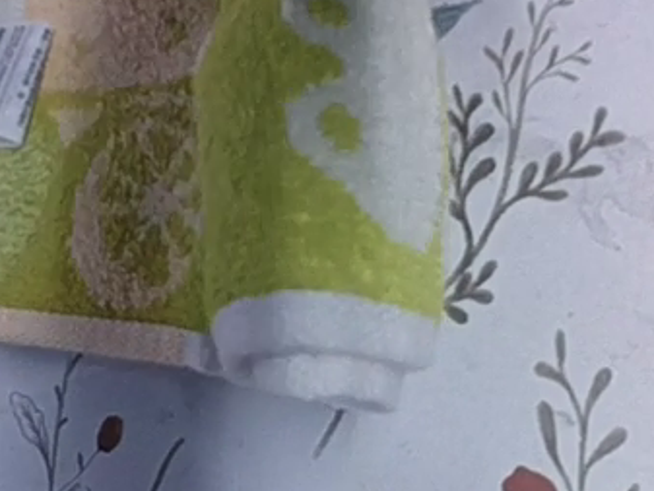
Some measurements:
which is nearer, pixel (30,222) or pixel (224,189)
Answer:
pixel (224,189)
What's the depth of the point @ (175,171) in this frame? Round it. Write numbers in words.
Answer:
five inches
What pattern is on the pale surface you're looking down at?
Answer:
Leafy sprigs and plant stems
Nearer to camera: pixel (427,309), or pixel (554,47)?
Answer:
pixel (427,309)
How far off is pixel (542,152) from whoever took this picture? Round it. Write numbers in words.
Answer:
five inches
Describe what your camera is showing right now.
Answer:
Fuzzy yellow-green fabric with white and beige designs, partly rolled up with a white edge, lies on a pale surface printed with leafy plants.
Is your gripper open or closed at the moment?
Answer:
Can't tell; no gripper clearly visible
